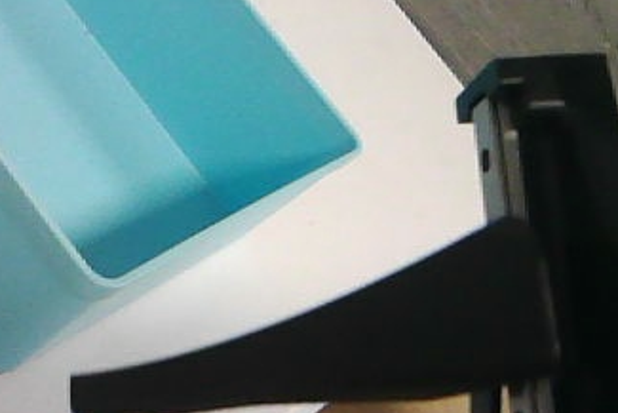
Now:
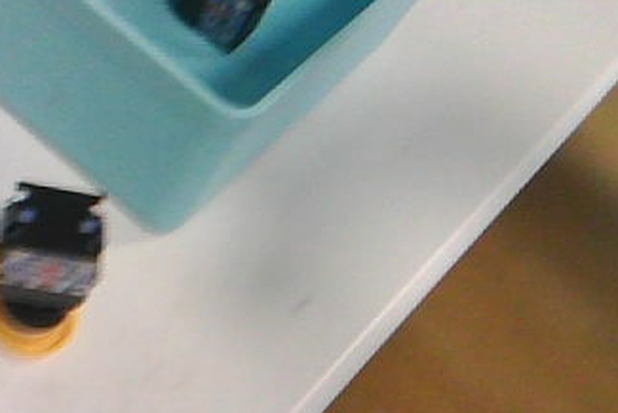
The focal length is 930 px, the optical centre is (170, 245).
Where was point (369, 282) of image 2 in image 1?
out of view
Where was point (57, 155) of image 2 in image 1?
out of view
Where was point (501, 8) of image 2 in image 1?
[347, 235]
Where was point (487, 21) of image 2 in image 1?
[333, 244]
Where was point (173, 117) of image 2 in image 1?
[38, 268]
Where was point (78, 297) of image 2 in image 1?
out of view
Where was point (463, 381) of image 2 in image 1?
out of view
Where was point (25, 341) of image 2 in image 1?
out of view
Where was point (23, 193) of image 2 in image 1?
out of view
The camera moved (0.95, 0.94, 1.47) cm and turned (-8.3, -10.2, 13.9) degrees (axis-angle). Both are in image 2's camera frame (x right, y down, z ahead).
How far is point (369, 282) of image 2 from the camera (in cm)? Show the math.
Same point in image 1: out of view, so can't triangulate
Estimated depth ~ 44.7 cm
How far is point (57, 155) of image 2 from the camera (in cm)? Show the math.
Same point in image 1: out of view, so can't triangulate
Estimated depth ~ 43.3 cm
